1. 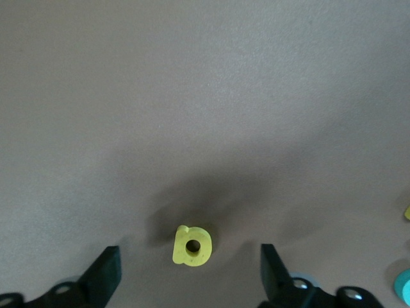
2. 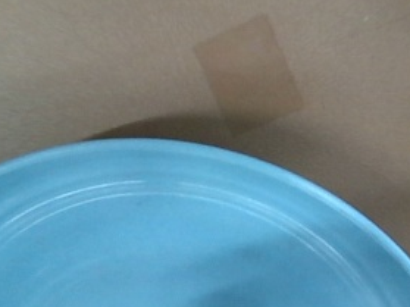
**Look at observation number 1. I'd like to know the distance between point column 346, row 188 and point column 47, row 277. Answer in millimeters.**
214

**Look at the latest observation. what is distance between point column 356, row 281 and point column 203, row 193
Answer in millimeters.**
53

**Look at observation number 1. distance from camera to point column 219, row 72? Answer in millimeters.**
157

